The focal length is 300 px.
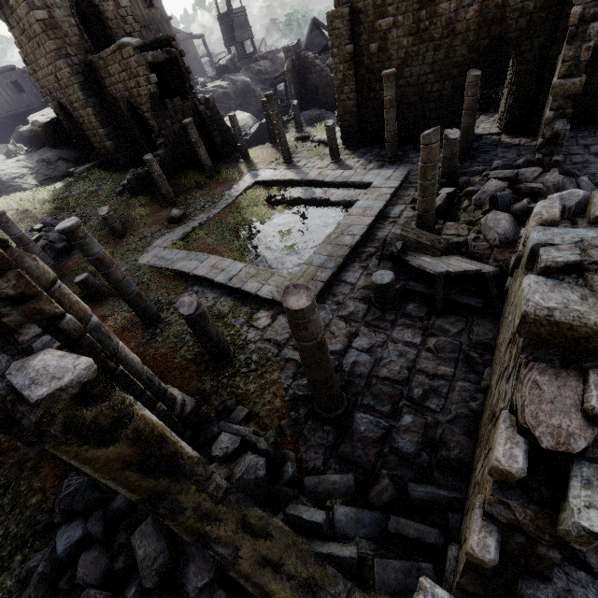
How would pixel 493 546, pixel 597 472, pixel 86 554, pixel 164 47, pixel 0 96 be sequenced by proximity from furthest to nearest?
pixel 0 96 > pixel 164 47 > pixel 86 554 > pixel 493 546 > pixel 597 472

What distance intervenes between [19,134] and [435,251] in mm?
34143

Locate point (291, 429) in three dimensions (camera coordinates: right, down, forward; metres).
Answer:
(-0.17, 2.80, 6.42)

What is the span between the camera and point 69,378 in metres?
2.99

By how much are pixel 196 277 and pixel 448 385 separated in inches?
362

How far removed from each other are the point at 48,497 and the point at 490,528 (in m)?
8.01

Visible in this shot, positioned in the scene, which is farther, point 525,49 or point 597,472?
point 525,49

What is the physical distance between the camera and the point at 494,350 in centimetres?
618

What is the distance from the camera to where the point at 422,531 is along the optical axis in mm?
4414

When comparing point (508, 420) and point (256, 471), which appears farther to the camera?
point (256, 471)

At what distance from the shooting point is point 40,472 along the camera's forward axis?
664 cm

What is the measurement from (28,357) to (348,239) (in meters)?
9.30

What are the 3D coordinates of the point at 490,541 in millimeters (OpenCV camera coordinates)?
(1742, 2211, 2727)

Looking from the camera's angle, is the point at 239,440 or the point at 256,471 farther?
the point at 239,440

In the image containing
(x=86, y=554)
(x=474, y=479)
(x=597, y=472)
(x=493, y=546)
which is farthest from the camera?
(x=86, y=554)

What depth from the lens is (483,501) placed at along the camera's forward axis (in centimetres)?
296

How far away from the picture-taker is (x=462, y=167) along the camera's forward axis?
13461mm

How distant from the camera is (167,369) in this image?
8.33m

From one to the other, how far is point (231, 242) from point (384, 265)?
23.8ft

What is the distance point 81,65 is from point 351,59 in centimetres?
1640

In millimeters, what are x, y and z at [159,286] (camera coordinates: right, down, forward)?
(-5522, -499, 11820)

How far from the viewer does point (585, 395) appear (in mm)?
2348

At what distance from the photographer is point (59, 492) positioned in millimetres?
6230
